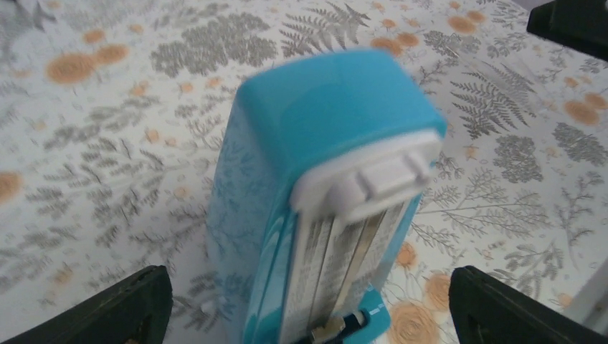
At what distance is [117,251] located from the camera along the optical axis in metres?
0.229

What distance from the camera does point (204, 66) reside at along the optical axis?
34.4 centimetres

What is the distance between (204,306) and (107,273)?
0.075m

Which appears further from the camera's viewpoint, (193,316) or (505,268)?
(505,268)

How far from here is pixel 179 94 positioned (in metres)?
0.317

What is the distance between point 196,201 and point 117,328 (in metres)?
0.193

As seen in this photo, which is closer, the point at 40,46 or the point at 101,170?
the point at 101,170

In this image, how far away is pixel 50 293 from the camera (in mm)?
209

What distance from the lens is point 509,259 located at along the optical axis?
0.263 meters

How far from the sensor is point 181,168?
0.272 metres

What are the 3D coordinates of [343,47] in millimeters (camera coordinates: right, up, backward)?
(48, 156, -392)

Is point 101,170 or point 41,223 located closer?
point 41,223

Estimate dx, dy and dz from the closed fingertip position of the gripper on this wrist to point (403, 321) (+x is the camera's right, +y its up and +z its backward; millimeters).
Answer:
(70, -76, -131)

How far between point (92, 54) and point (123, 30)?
0.050 meters

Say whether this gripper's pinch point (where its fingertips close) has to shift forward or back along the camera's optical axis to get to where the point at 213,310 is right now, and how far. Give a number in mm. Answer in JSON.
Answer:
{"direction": "forward", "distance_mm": 120}

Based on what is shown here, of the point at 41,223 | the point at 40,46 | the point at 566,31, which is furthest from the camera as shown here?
the point at 40,46

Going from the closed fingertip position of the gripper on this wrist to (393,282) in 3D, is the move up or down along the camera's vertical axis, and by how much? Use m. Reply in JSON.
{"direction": "down", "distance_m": 0.052}

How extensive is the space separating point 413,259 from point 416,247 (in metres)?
0.011

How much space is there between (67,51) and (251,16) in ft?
0.699

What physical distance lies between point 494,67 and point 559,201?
197mm

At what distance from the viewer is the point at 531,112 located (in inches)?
14.51

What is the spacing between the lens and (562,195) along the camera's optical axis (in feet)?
1.004

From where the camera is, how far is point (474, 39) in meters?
0.438

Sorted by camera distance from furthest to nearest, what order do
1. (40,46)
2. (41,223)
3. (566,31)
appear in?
(40,46) > (41,223) > (566,31)

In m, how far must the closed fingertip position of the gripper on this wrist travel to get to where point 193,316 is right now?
0.155

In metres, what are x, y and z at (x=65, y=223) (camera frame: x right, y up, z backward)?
(-0.183, -0.040, -0.235)

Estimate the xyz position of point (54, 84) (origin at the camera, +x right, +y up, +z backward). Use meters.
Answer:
(-0.250, 0.086, -0.305)
